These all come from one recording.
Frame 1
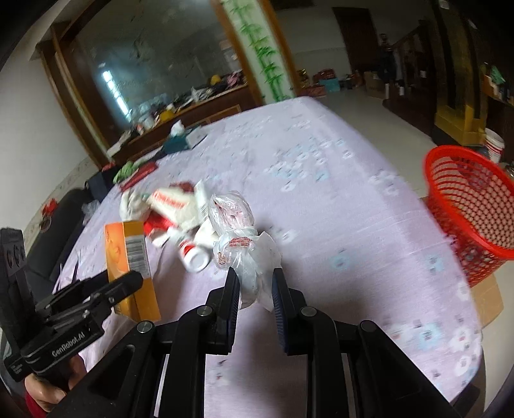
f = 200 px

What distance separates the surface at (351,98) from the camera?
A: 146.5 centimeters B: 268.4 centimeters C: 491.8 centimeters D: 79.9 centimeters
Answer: B: 268.4 centimeters
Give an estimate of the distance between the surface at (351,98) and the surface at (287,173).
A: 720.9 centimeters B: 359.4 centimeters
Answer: B: 359.4 centimeters
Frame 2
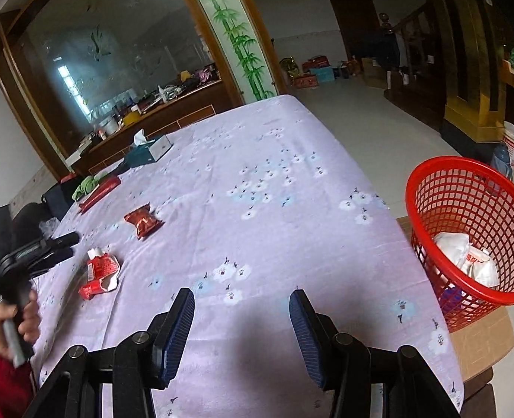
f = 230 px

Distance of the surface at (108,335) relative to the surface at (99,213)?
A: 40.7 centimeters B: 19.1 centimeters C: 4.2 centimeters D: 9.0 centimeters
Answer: A: 40.7 centimeters
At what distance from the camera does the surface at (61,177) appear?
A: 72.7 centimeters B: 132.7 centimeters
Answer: B: 132.7 centimeters
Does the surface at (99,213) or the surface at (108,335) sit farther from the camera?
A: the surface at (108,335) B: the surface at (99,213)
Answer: B: the surface at (99,213)
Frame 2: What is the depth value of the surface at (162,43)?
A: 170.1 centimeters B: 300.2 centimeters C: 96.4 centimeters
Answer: C: 96.4 centimeters
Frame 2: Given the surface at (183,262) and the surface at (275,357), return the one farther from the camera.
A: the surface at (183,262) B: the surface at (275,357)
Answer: A: the surface at (183,262)
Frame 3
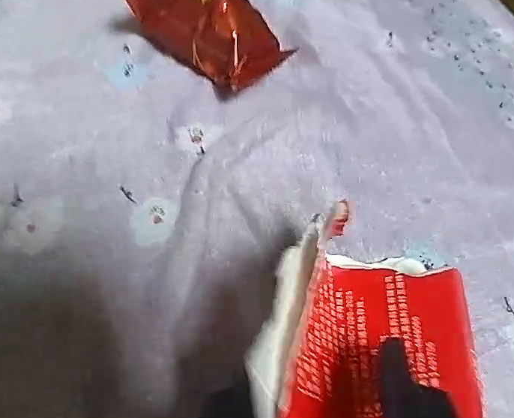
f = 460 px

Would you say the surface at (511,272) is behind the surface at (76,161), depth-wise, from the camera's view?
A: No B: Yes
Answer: B: Yes
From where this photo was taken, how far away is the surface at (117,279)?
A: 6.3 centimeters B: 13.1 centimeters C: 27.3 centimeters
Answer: B: 13.1 centimeters
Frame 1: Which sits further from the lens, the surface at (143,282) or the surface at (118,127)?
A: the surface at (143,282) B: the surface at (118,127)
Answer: B: the surface at (118,127)
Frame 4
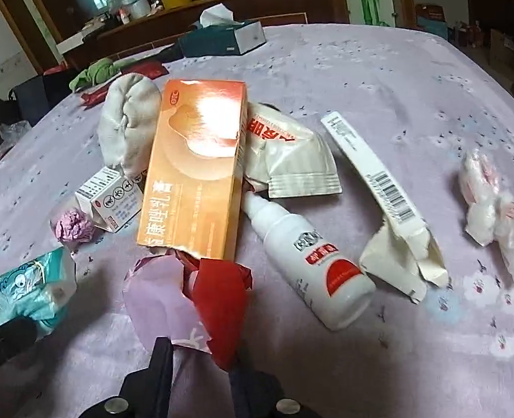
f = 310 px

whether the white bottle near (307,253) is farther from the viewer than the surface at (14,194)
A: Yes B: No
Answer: B: No
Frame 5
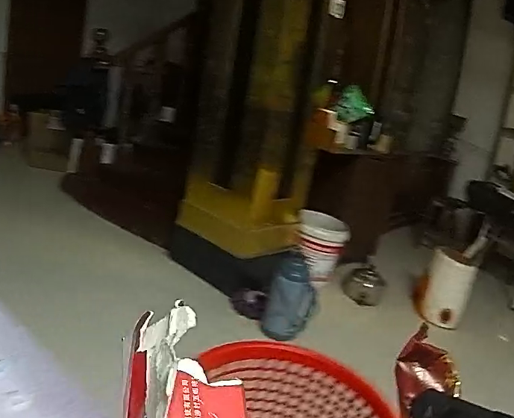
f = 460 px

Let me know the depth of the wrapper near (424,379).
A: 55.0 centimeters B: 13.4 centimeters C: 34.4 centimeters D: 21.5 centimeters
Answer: D: 21.5 centimeters
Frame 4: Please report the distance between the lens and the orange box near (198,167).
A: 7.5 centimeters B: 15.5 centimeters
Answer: B: 15.5 centimeters
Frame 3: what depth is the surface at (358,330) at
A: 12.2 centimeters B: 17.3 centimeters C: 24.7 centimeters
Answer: A: 12.2 centimeters
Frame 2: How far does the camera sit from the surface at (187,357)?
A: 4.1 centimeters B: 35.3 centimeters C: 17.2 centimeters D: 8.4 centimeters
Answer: C: 17.2 centimeters
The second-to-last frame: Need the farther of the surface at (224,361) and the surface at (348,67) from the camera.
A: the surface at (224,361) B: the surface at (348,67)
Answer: B: the surface at (348,67)
